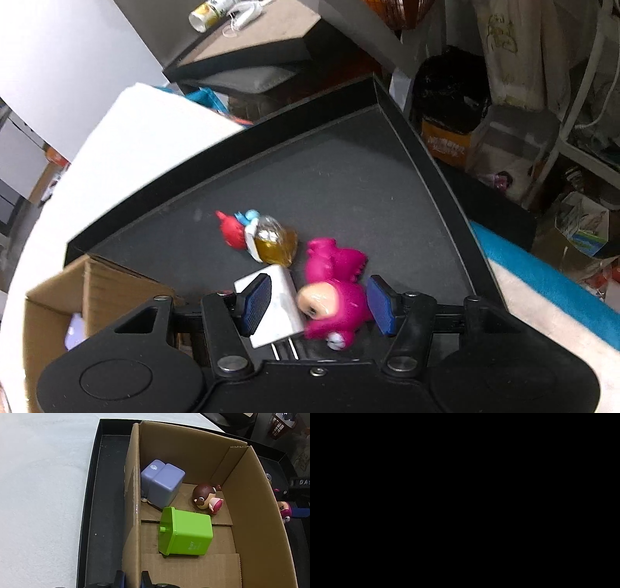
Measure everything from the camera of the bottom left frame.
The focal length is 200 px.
> What's the actual width across the green block at (185,532)?
(a) 60 millimeters
(b) 287 millimeters
(c) 101 millimeters
(d) 170 millimeters
a
> Seen from the camera, which is farther off, the white worktop at (1,483) or the lavender block at (162,483)?
(a) the lavender block
(b) the white worktop
b
> Compare the depth of the brown-haired doll at (206,499) and the green block at (185,532); which is closer to the camera?
(a) the brown-haired doll
(b) the green block
b
> In three-dimensional space, how far apart are the brown-haired doll at (206,499) and the lavender block at (162,483)?
(a) 66 millimeters
(b) 36 millimeters
(c) 121 millimeters
a
